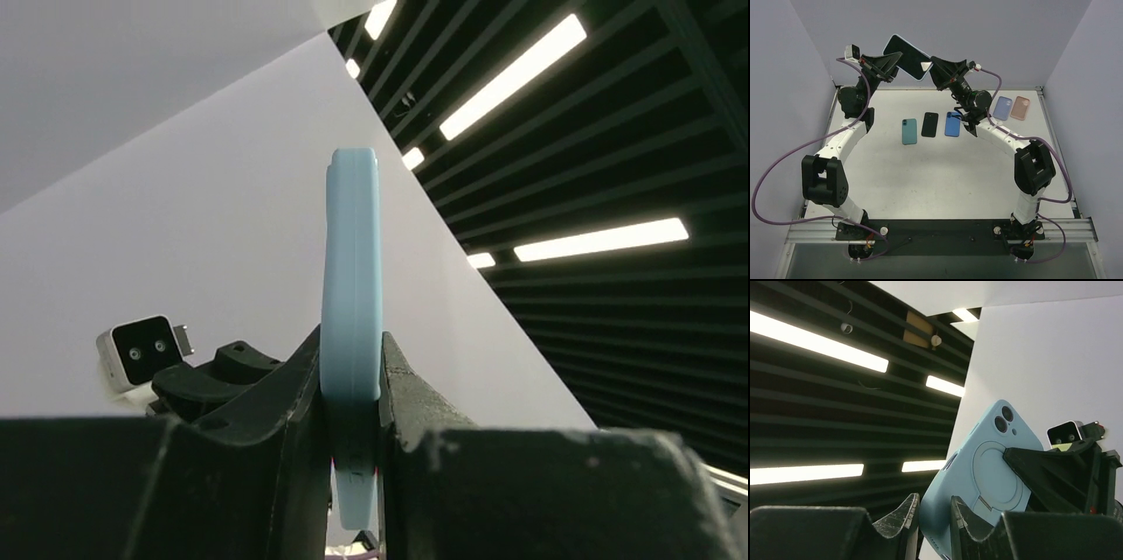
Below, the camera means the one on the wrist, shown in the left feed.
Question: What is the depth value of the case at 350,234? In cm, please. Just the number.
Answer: 10.5

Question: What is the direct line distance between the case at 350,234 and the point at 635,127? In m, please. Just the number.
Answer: 2.097

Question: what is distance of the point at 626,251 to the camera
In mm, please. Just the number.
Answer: 2276

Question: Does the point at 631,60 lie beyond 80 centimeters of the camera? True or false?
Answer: True.

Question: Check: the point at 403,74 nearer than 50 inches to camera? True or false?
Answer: False.

